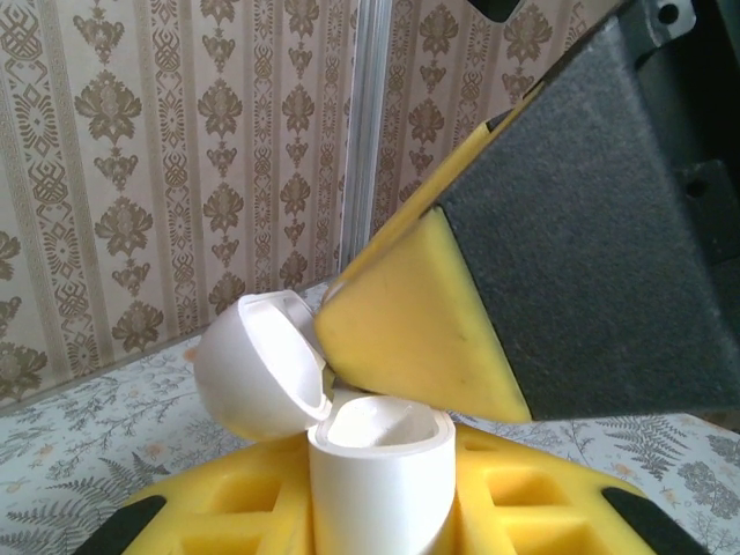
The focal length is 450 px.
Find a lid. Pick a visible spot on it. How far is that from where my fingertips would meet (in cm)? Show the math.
Where the fingertips would meet: at (382, 443), depth ~ 9.4 cm
Lid: at (260, 364), depth ~ 5.5 cm
Forward = object depth - fingertip depth = 5.5 - 9.4 = -3.9 cm
Right of the fingertips ~ -1.6 cm
Down from the fingertips ~ -2.4 cm
Total distance = sqrt(forward**2 + right**2 + down**2) = sqrt((-3.9)**2 + (-1.6)**2 + (-2.4)**2) = 4.9 cm
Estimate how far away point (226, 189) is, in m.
0.64
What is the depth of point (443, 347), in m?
0.07
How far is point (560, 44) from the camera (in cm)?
60.0
